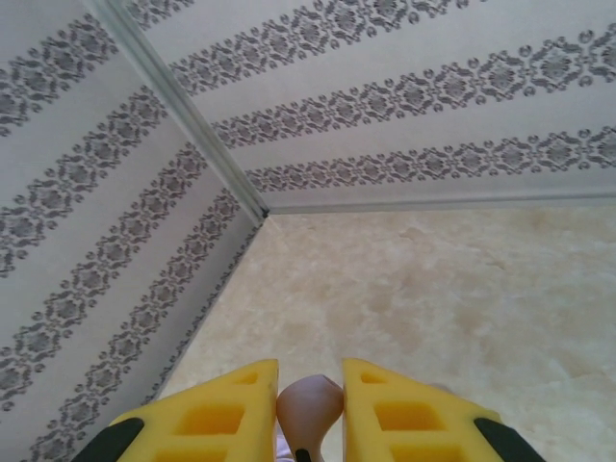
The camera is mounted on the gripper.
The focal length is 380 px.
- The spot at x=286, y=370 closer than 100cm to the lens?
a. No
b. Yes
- b
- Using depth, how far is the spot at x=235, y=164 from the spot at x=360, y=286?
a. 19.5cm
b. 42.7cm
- b
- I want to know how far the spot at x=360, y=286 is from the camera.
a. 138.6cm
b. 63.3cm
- b
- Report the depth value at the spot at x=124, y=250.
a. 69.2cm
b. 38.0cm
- a
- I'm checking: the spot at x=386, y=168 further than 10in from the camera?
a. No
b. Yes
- b
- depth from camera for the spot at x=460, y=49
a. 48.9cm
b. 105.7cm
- a
